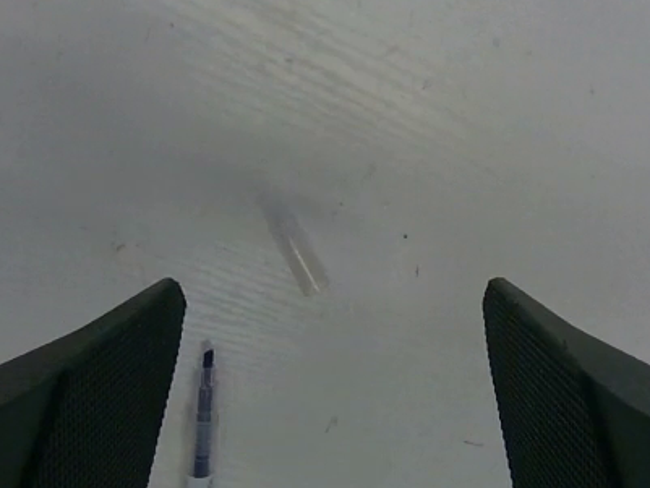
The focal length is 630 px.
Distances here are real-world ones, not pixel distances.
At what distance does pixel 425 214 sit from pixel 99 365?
14.3 cm

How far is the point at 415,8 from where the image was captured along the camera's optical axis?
0.671 feet

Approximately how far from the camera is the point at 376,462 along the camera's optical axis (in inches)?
9.77

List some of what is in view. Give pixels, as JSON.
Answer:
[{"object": "small clear cap", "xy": [299, 255]}]

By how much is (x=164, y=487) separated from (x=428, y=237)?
5.08 inches

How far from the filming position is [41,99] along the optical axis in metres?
0.186

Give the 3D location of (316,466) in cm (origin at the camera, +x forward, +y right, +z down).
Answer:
(24.2, -0.3, 8.4)

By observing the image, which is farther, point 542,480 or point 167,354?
point 167,354

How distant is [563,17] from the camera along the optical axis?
0.217 meters

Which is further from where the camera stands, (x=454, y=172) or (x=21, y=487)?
(x=454, y=172)

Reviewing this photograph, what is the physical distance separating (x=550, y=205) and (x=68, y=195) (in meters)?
0.169

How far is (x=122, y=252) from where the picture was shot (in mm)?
204

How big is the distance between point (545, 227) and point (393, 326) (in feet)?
0.230

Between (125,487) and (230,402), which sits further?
(230,402)

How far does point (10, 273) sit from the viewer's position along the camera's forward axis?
197 millimetres

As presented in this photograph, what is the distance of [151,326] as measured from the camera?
133 millimetres

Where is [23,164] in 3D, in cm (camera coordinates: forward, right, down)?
(19.0, -8.9, -2.4)

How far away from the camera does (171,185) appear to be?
0.201m
